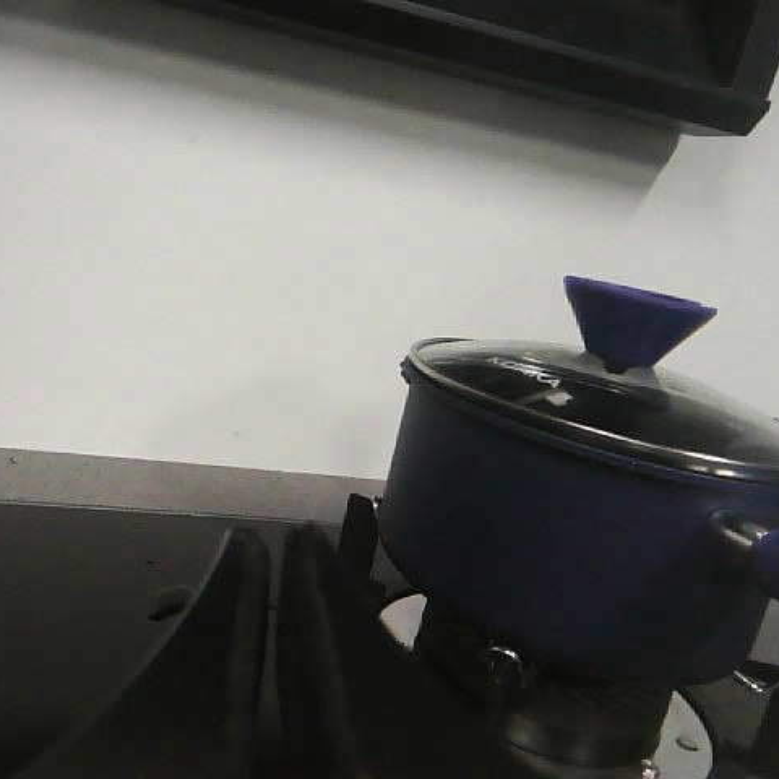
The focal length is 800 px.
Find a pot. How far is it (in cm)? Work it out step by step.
Pixel: (593, 507)
Edge pixels: (569, 671), (630, 288)
Apparent span = √((630 − 569)² + (671 − 288)²) = 388 px
Real span ≈ 14.2 cm
Distance = focal length × real span ÷ apparent span = 800 × 14.2 ÷ 388 = 29.3 cm
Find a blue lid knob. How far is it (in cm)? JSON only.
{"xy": [632, 325], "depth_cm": 31.1}
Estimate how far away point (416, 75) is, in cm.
55.5
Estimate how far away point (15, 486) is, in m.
0.50
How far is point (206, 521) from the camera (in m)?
0.49
